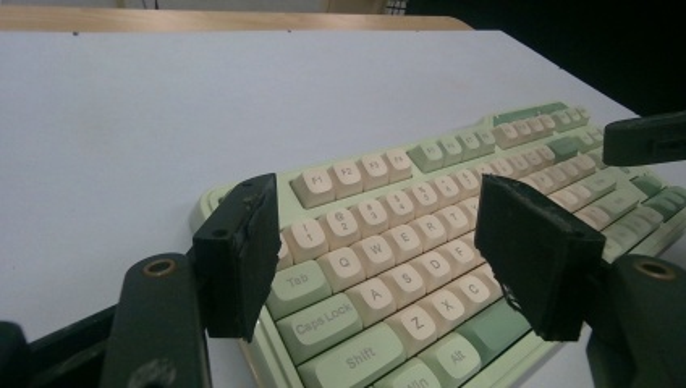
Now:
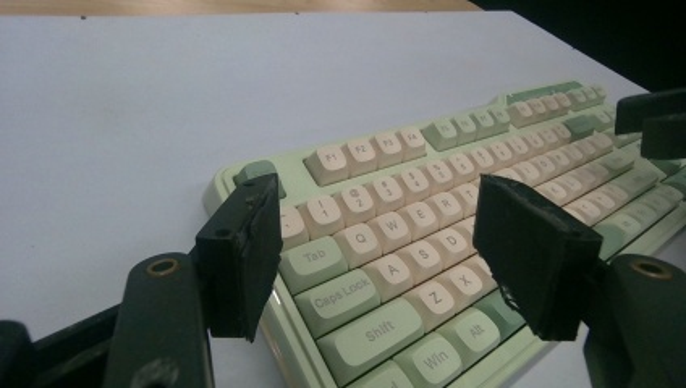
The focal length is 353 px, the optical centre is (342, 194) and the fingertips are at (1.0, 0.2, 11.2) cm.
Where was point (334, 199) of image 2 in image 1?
[318, 223]
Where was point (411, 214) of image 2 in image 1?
[395, 237]
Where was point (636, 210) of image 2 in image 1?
[617, 233]
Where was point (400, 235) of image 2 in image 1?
[384, 258]
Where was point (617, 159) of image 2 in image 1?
[600, 180]
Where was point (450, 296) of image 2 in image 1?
[432, 321]
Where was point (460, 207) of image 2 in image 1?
[444, 230]
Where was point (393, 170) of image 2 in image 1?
[378, 193]
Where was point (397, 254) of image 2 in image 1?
[380, 278]
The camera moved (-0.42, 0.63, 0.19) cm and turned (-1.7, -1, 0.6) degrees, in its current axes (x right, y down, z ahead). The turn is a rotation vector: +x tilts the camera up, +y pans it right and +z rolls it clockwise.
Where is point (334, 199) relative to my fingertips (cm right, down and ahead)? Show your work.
In image 1: (318, 223)
Lens distortion: small
Corrected for the turn = (318, 223) rotated by (1.7, 1, -0.6) degrees = (324, 213)
Parallax in y = 213 - 199 = 14 px
Pixels from centre = 213 - 194 = 19 px
Depth = (focal length × move down - pixels from centre × move ahead) / parallax = (353 × 0.63 - 19 × 0.19) / 14 = (222.39 - 3.61) / 14 = 218.78 / 14 = 15.6 cm
Right of the camera = (x - centre x) × depth / focal length = (334 - 342) × 15.6 / 353 = -0.4 cm
Down from the camera = (y - centre y) × depth / focal length = (199 - 194) × 15.6 / 353 = 0.2 cm
From the fingertips = (right, down, depth) - fingertips = (-0.4, 0.2, 15.6) - (1.0, 0.2, 11.2) = (-1.4, 0.0, 4.4) cm
Would the fingertips close on that exact spot? no
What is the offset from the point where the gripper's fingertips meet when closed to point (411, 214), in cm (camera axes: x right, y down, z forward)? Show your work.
In image 1: (395, 237)
Lens distortion: small
Corrected for the turn = (395, 237) rotated by (1.7, 1, -0.6) degrees = (402, 226)
Parallax in y = 226 - 214 = 12 px
Pixels from centre = 226 - 194 = 32 px
Depth = (focal length × move down - pixels from centre × move ahead) / parallax = (353 × 0.63 - 32 × 0.19) / 12 = (222.39 - 6.08) / 12 = 216.31 / 12 = 18.0 cm
Right of the camera = (x - centre x) × depth / focal length = (411 - 342) × 18.0 / 353 = 3.5 cm
Down from the camera = (y - centre y) × depth / focal length = (214 - 194) × 18.0 / 353 = 1.0 cm
From the fingertips = (right, down, depth) - fingertips = (3.5, 1.0, 18.0) - (1.0, 0.2, 11.2) = (2.5, 0.8, 6.8) cm
Would the fingertips close on that exact spot? no
